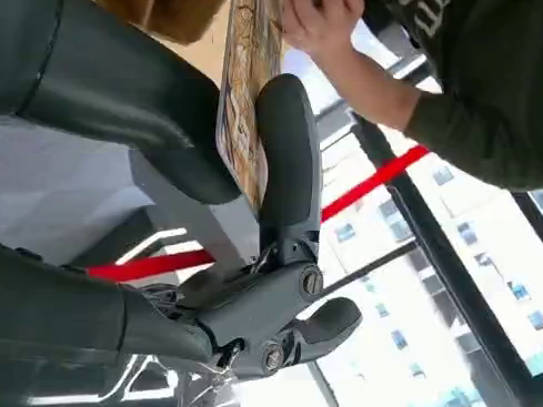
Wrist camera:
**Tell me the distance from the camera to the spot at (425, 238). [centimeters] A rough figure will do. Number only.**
311

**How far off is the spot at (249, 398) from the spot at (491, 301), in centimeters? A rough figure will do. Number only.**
158

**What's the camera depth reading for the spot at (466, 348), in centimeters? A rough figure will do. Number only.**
306

